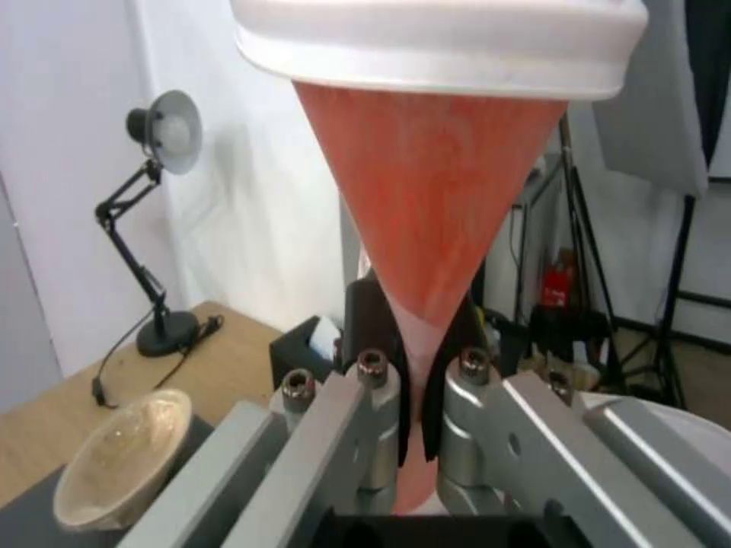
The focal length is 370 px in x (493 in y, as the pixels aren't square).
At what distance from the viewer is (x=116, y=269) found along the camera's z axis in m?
1.18

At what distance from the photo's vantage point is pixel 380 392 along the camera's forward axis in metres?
0.09

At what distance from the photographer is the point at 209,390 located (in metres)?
0.78

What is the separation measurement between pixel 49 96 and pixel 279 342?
86.2 centimetres

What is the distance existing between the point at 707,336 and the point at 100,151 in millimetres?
3290

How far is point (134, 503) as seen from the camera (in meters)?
0.50

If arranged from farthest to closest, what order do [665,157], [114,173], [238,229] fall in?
1. [665,157]
2. [114,173]
3. [238,229]

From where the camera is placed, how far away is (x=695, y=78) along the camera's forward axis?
119.4 centimetres

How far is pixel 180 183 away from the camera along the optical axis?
108.7 cm

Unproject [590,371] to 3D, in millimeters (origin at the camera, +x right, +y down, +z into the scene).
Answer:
(1162, 375, 1896)

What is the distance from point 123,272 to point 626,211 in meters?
2.96

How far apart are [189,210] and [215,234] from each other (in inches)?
5.12

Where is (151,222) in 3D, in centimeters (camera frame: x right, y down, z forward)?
(-67.2, -12.2, 115.3)

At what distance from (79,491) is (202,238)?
654 millimetres

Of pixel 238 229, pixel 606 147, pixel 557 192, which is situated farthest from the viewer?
pixel 557 192

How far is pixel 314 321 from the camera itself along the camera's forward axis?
78.4 cm

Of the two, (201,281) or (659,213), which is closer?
(201,281)

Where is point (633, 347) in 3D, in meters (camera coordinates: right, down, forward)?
(1.769, 0.362, 2.421)

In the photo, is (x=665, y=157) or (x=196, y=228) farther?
(x=665, y=157)

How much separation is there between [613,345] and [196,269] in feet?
6.88

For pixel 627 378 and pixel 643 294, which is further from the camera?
pixel 643 294

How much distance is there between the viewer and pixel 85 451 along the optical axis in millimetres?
554

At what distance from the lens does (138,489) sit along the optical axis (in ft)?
1.63
